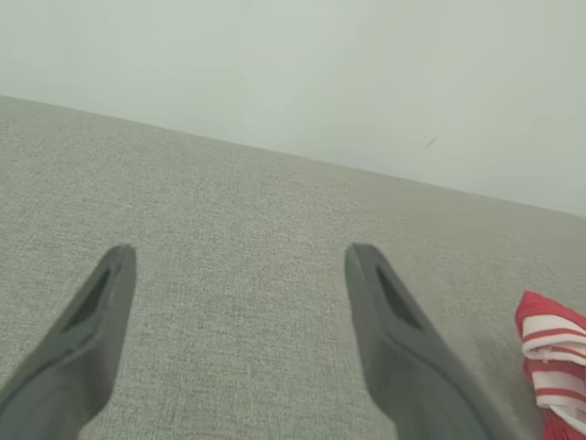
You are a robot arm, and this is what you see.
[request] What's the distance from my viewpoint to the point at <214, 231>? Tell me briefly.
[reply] The point at <214, 231> is at a depth of 332 millimeters.
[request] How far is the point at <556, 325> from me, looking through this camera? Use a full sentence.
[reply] The photo places the point at <556, 325> at a depth of 267 millimeters.
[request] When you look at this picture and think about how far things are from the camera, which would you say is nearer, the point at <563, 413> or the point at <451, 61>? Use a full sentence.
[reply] Weighing the point at <563, 413> against the point at <451, 61> for camera distance, the nearer is the point at <563, 413>.
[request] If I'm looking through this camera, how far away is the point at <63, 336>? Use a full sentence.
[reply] Relative to the camera, the point at <63, 336> sits at a depth of 78 millimeters.
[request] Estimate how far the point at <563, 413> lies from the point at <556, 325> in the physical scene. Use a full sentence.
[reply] The 3D distance between the point at <556, 325> and the point at <563, 413> comes to 43 millimeters.
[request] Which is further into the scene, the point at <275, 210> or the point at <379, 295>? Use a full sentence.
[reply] From the camera's viewpoint, the farther of the point at <275, 210> and the point at <379, 295> is the point at <275, 210>.
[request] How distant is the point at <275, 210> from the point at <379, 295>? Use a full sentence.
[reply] The point at <275, 210> lies at a distance from the point at <379, 295> of about 288 millimeters.
